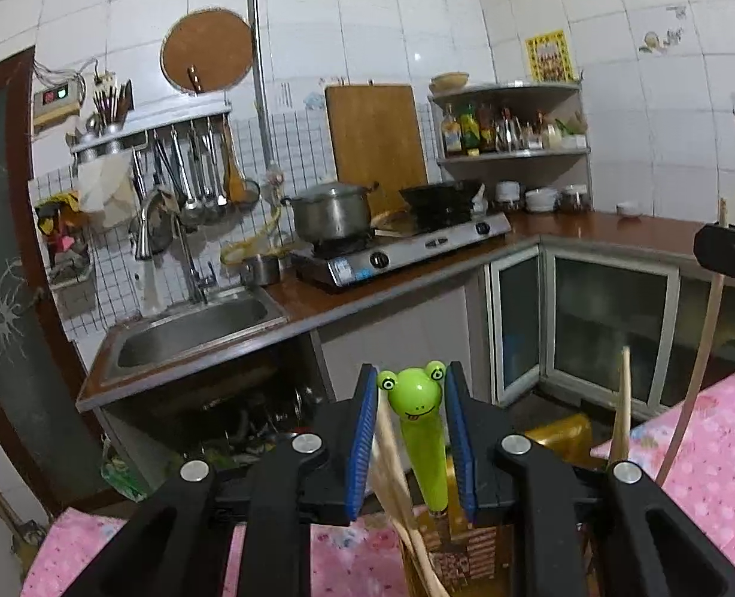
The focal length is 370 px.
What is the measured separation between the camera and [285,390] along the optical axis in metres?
1.28

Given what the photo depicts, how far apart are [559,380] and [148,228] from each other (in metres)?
1.60

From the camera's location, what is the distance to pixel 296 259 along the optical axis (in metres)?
1.22

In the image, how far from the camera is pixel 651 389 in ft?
3.27

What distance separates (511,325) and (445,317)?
0.30 meters

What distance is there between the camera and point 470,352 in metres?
1.31

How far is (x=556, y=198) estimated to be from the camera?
1618 mm

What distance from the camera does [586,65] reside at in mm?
1274

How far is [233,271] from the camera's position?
1277 mm

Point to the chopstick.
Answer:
(698, 370)

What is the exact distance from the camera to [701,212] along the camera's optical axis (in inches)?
41.57

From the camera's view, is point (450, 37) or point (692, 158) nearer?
point (692, 158)

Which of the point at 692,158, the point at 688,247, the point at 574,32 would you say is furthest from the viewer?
the point at 574,32

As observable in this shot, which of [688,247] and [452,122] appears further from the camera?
[452,122]

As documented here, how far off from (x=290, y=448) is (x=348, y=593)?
0.930 ft

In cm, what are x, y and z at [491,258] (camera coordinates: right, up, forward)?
(39.9, 12.9, 114.8)

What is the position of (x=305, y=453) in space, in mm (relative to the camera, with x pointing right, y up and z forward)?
(-14, -35, 77)

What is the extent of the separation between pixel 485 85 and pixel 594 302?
105.3cm

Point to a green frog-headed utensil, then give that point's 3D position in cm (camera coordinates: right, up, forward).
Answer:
(419, 412), at (1.6, -3.7, 11.4)
